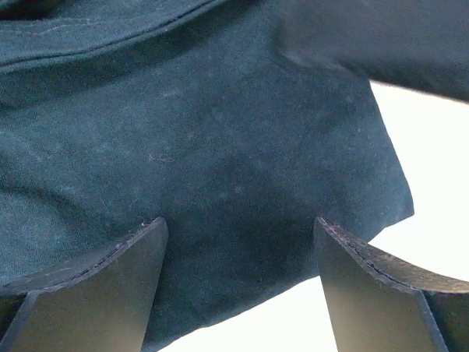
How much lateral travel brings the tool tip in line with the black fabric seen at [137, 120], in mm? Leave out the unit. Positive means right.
-45
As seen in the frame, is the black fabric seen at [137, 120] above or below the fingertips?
above
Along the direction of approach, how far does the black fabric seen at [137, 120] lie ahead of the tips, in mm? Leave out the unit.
28
